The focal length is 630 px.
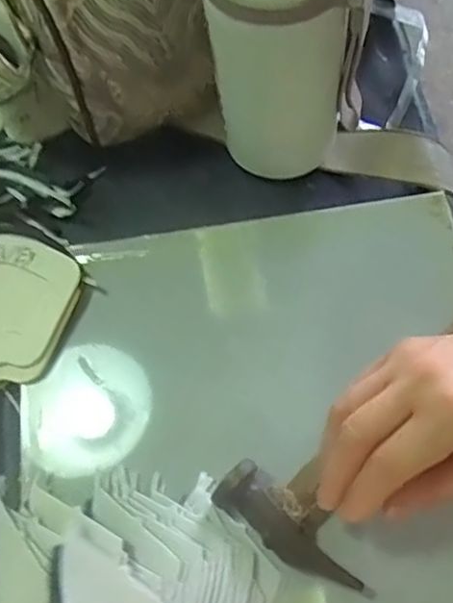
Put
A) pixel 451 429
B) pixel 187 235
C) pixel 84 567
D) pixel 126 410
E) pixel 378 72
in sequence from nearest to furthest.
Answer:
pixel 451 429 → pixel 84 567 → pixel 126 410 → pixel 187 235 → pixel 378 72

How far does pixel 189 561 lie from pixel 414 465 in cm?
12.9

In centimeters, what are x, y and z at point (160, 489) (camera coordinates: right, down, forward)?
(-3.7, 10.8, 35.9)

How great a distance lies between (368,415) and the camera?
0.287 meters

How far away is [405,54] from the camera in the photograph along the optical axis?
0.499 meters

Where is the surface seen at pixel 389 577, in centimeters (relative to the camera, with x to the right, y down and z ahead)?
(8.8, 15.0, 32.9)

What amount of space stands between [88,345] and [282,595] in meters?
0.188

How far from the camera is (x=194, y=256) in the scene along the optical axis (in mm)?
420

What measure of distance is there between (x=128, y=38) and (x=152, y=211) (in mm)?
124

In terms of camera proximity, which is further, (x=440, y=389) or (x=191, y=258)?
(x=191, y=258)

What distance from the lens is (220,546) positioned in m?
0.332

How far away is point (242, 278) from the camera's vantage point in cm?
41.9

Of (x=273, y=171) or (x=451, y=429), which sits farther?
(x=273, y=171)

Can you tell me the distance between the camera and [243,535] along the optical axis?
1.118 feet

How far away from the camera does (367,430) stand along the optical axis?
0.933ft

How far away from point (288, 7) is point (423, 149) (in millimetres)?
167

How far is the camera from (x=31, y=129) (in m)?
0.490

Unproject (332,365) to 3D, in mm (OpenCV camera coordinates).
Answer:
(71, 43, 413)

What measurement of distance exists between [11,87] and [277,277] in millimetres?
206

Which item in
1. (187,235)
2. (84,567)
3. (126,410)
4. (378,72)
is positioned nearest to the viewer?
(84,567)

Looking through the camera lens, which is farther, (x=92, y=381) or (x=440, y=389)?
(x=92, y=381)

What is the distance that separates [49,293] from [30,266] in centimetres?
2.7

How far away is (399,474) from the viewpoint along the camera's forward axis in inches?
10.83
